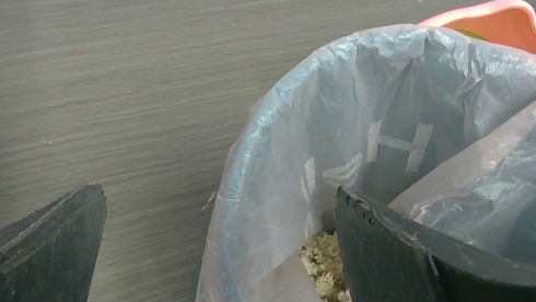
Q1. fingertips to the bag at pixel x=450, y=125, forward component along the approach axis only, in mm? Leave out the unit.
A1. 90

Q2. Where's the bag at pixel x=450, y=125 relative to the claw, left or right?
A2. right

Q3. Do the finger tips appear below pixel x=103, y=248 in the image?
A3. no

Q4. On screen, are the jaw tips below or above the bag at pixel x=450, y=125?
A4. below

